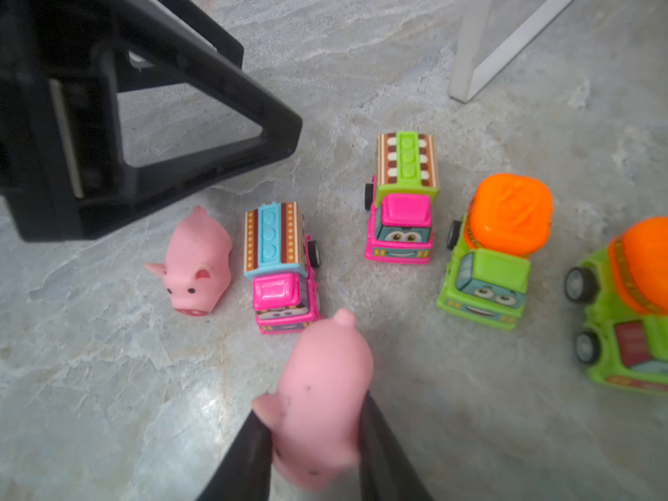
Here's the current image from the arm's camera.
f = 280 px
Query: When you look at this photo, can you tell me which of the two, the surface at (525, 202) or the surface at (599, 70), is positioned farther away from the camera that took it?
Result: The surface at (599, 70)
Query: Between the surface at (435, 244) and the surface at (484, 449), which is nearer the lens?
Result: The surface at (484, 449)
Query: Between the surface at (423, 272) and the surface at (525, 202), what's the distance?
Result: 4.8 centimetres
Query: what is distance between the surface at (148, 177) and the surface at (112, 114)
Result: 2.1 centimetres
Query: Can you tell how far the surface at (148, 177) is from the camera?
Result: 8.6 centimetres
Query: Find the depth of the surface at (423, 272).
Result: 13.6 centimetres
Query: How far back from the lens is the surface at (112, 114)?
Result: 6.9 centimetres
